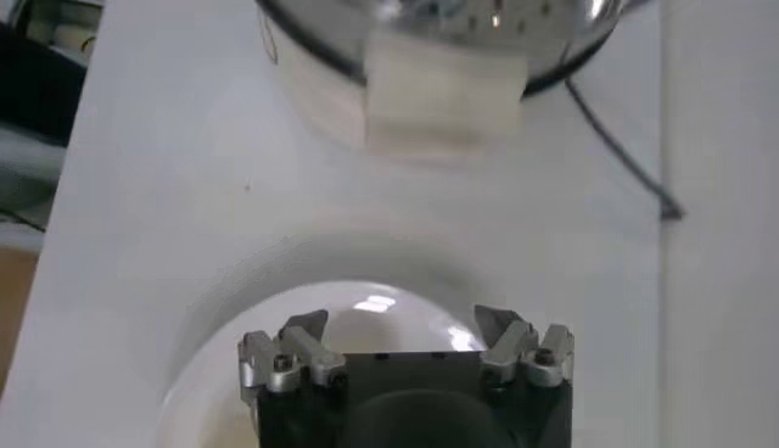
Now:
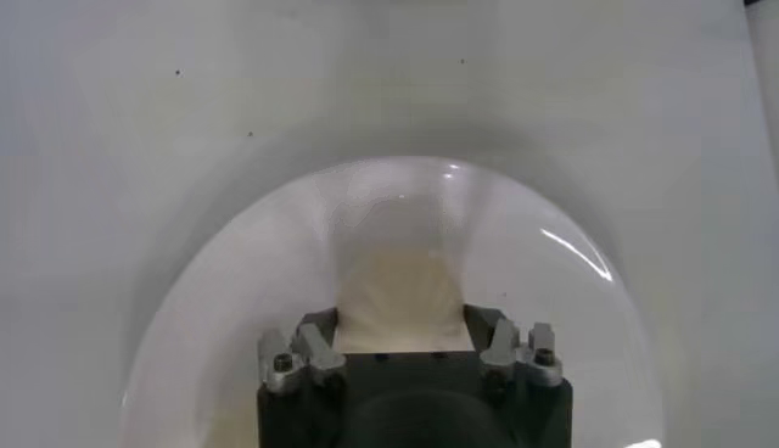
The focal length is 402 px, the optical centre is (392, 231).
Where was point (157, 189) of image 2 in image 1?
[212, 267]
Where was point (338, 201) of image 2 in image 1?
[323, 309]
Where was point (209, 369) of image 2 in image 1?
[210, 395]
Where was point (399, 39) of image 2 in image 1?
[396, 207]
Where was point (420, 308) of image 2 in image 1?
hidden
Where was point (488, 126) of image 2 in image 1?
[439, 279]
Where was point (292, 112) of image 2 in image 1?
[312, 238]
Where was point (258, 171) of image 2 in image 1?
[279, 271]
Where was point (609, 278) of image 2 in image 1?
hidden
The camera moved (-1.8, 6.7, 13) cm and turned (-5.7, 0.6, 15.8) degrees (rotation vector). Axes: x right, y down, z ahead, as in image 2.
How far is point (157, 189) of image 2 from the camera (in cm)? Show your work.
Match in image 1: (212, 267)
Lens distortion: small
Corrected for the turn = (212, 267) rotated by (5.7, -0.6, -15.8) degrees = (220, 275)
Parallax in y = 275 − 189 = 86 px
Pixels from centre = 275 − 231 = 44 px
Depth = (focal length × move down − pixels from centre × move ahead) ÷ parallax = (402 × 6.7 − 44 × 13) ÷ 86 = (2693.4 − 572) ÷ 86 = 2121.4 ÷ 86 = 24.7 cm
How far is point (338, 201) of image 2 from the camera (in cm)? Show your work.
Match in image 1: (323, 309)
Lens distortion: small
Corrected for the turn = (323, 309) rotated by (5.7, -0.6, -15.8) degrees = (338, 285)
Parallax in y = 285 − 201 = 84 px
Pixels from centre = 285 − 231 = 54 px
Depth = (focal length × move down − pixels from centre × move ahead) ÷ parallax = (402 × 6.7 − 54 × 13) ÷ 84 = (2693.4 − 702) ÷ 84 = 1991.4 ÷ 84 = 23.7 cm
